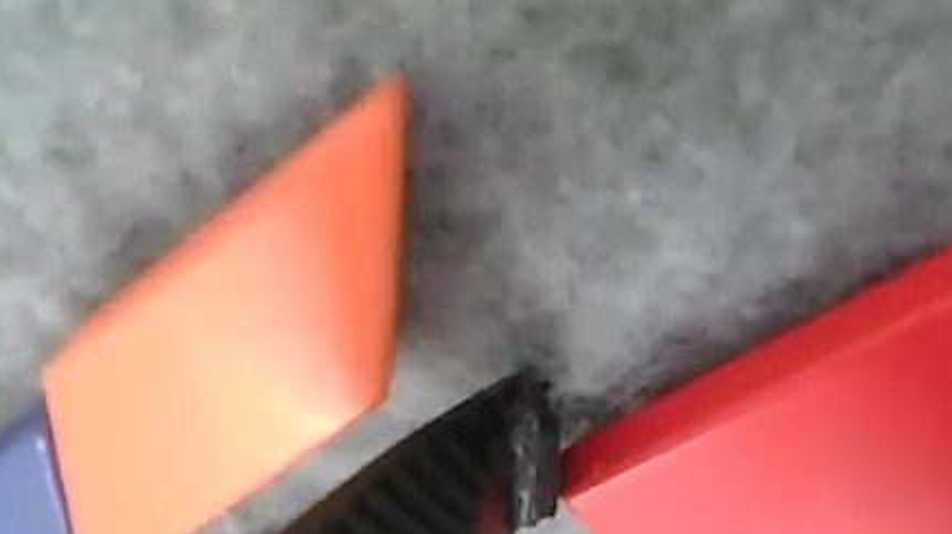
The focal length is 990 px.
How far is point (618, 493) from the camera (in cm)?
11.2
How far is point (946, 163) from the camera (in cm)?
9.5
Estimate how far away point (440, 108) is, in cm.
9.3
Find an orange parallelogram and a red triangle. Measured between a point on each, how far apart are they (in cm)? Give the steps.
Orange parallelogram: at (237, 349), depth ≈ 10.1 cm
Red triangle: at (869, 438), depth ≈ 10.9 cm
Difference across the image ≈ 6.7 cm
Depth difference = 10.9 − 10.1 = 0.8 cm
Total distance = √(difference across the image² + depth difference²) = √(6.7² + 0.8²) = 6.7 cm
